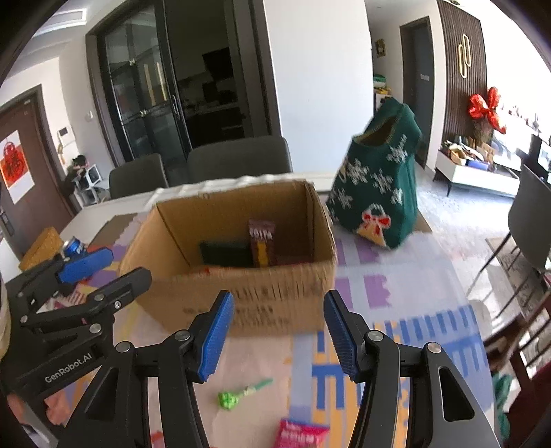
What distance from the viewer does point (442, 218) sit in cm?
145.5

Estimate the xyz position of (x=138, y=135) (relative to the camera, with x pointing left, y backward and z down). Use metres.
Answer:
(1.221, -1.394, -0.886)

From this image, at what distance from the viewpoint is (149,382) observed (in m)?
0.213

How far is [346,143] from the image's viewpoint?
123.5cm

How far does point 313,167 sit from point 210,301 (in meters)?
1.335

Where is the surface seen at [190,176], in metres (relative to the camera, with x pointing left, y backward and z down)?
(0.313, -0.691, -0.216)

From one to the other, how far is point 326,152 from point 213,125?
248.9 cm

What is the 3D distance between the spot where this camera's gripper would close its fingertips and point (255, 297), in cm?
6.6

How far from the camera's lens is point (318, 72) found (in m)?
0.943

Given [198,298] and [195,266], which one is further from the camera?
[195,266]

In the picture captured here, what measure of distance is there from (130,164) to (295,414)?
1.066 meters

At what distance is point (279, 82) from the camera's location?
100.6 cm

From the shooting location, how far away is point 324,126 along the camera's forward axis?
1179mm

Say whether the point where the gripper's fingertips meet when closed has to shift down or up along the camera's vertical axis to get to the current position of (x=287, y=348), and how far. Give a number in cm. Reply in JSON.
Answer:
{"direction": "down", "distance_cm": 11.0}

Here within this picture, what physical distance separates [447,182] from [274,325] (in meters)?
2.352

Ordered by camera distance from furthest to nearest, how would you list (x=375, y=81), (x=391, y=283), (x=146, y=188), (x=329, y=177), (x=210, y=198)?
(x=375, y=81) → (x=146, y=188) → (x=329, y=177) → (x=391, y=283) → (x=210, y=198)

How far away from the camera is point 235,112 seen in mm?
2815

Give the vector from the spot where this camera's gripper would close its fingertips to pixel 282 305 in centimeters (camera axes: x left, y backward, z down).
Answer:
(-0.3, -7.2, 3.0)

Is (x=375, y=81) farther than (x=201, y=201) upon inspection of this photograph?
Yes

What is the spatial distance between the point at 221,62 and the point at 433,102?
10.021ft

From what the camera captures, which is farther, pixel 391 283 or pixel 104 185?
pixel 104 185

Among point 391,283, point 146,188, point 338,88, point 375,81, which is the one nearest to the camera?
point 391,283

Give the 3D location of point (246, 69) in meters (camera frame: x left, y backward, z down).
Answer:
(0.223, -1.107, -1.154)

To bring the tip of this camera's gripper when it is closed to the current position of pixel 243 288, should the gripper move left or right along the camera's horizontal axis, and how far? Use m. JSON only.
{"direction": "left", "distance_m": 0.031}

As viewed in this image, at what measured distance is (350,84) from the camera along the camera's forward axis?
3.178 ft

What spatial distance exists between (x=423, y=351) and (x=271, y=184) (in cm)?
25.0

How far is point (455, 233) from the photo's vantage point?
1.303 m
